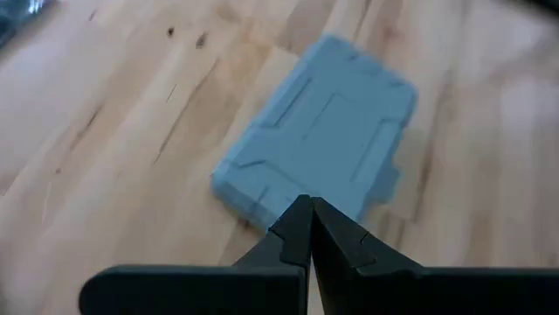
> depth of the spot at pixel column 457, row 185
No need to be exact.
0.32 m
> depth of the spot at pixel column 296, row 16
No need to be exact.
0.34 m
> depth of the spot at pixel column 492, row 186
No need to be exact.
0.33 m
